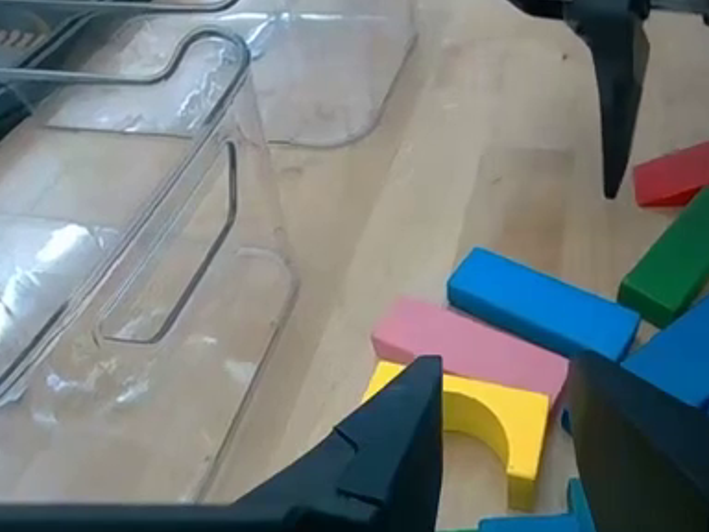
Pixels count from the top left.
Q: Estimate depth: the spot at pixel (229, 313).
A: 0.268 m.
Q: In three-dimensional space, how far apart are the spot at pixel (634, 455) and the spot at pixel (229, 313)?
A: 0.216 m.
Q: Distance to the spot at pixel (159, 122) exceeds distance to the spot at pixel (617, 106) by how much?
A: 0.152 m.
Q: Could you figure out which of the spot at pixel (180, 176) and the spot at pixel (634, 455) is farther away?
A: The spot at pixel (180, 176).
Q: Estimate the distance between the camera and the spot at pixel (390, 501).
A: 0.061 m.
